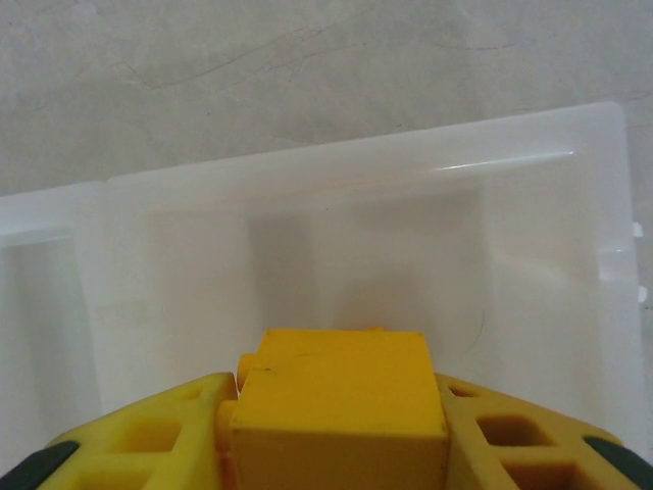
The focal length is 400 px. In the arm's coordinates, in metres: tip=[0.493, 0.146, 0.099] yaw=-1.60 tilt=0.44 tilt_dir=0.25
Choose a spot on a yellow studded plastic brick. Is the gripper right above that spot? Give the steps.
Yellow studded plastic brick: pixel (339, 408)
Going straight down, the gripper lands at: (328, 397)
Offset right in the image ≈ 0.005 m
Offset up in the image ≈ 0.006 m (measured parallel to the ground, though from here the point appears below the landing spot)
Image right, in the arm's axes = (cos(yaw), sin(yaw)) = (cos(-1.60), sin(-1.60)) = (-0.029, -1.000)
Image up, in the arm's axes = (-sin(yaw), cos(yaw)) = (1.000, -0.029)
Move = offset right * image right + offset up * image up = 0.005 * (-0.029, -1.000) + 0.006 * (1.000, -0.029) = (0.006, -0.005) m
New position = tip + move = (0.493, 0.146) + (0.006, -0.005) = (0.499, 0.141) m
Length of the move = sqrt(0.006^2 + (-0.005)^2) = 0.008 m
Lined up (within 0.02 m)? 0.008 < 0.02, so yes
